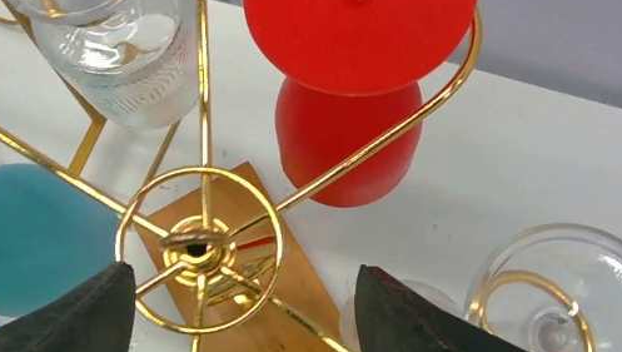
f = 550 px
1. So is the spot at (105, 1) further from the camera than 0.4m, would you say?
No
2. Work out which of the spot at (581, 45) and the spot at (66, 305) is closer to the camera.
The spot at (66, 305)
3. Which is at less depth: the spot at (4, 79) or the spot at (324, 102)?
The spot at (324, 102)
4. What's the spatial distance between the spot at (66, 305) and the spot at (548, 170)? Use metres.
Approx. 0.518m
